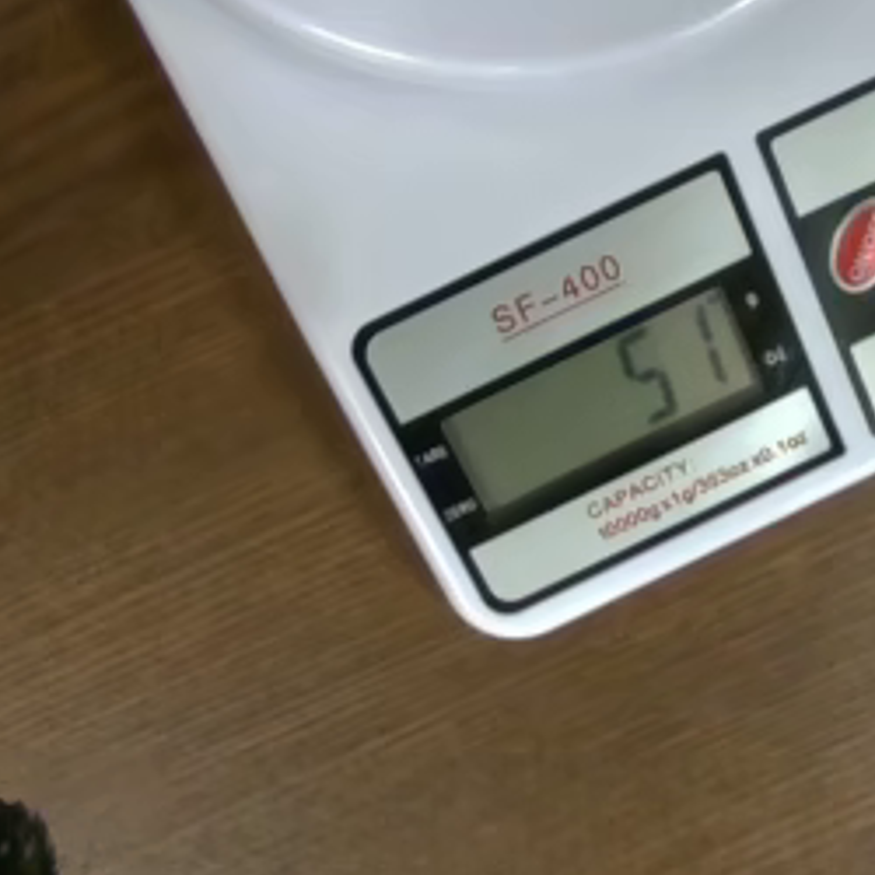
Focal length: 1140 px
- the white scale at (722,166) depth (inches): 7.2
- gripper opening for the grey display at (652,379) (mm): 17
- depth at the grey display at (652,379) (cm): 19.0
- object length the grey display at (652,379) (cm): 5.1
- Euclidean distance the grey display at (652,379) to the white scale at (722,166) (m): 0.036
